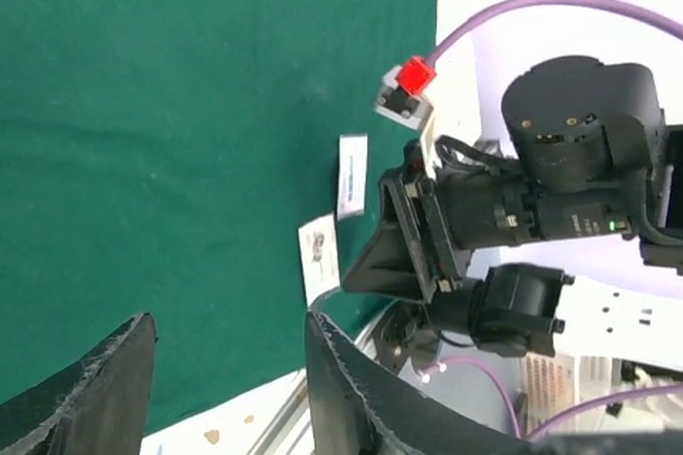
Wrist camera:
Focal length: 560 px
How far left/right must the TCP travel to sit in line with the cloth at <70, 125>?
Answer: The arm's lateral step to align the jaws with the cloth at <70, 125> is 3.4 inches left.
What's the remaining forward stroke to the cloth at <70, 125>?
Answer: The forward offset of the cloth at <70, 125> from the gripper's fingertips along the gripper's axis is 5.6 inches.
